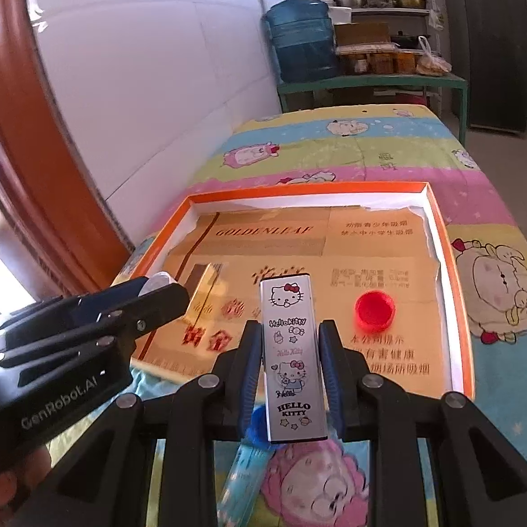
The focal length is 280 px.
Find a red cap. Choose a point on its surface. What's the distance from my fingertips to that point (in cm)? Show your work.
Where the fingertips would meet: pixel (294, 333), depth ≈ 12.9 cm
Red cap: pixel (374, 311), depth ≈ 19.9 cm
Forward = object depth - fingertip depth = 19.9 - 12.9 = 7.0 cm
Right of the fingertips ≈ 6.1 cm
Down from the fingertips ≈ 0.4 cm
Straight-line distance = √(forward² + right² + down²) = √(7.0² + 6.1² + 0.4²) = 9.3 cm
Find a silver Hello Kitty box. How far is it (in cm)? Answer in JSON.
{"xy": [292, 360], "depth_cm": 11.2}
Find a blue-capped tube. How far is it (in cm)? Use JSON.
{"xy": [245, 472], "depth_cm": 13.2}
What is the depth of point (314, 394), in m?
0.10
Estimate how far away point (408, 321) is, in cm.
19.5
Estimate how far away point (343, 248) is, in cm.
26.0
